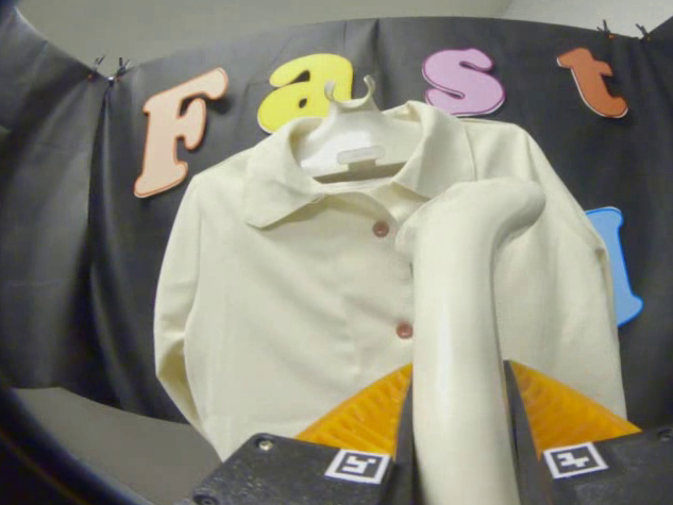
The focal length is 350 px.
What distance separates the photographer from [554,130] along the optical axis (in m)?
0.614

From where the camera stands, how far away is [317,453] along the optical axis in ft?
0.257

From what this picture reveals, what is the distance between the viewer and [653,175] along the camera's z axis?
537 millimetres

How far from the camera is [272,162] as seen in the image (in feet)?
1.038

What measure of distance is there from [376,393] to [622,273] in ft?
2.221

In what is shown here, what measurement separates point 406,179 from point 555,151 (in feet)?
1.750

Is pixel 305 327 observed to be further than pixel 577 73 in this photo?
No

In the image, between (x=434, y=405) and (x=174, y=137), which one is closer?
(x=434, y=405)

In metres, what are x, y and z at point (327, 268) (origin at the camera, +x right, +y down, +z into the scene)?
(-0.008, 0.015, 0.291)

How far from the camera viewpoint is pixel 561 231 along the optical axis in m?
0.273

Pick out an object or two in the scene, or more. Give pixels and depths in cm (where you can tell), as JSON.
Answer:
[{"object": "garment steamer", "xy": [460, 330], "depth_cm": 11.3}, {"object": "shirt", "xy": [290, 298], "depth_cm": 29.0}, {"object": "white hanger", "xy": [350, 145]}]

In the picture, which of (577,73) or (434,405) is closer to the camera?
(434,405)

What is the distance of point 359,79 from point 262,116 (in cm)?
23.9

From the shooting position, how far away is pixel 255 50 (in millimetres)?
778

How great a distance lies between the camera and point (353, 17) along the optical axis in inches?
71.65

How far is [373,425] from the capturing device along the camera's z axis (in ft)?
0.332

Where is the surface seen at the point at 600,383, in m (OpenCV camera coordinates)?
(0.213, 0.144, 0.221)

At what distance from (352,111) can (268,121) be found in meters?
0.417
